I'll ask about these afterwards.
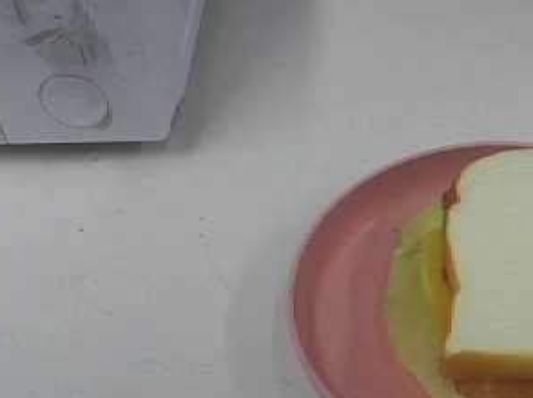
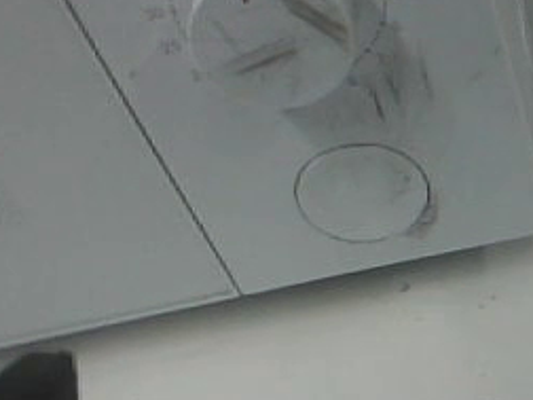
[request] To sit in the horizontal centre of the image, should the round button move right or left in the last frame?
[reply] Left.
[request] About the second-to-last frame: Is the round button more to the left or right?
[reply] Left.
